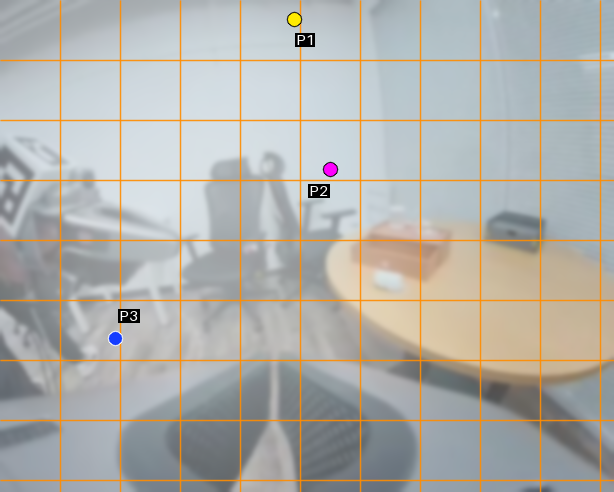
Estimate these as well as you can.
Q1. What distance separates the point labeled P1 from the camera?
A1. 168 cm

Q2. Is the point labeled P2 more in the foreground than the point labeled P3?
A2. no

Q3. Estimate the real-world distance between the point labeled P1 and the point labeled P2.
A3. 145 cm

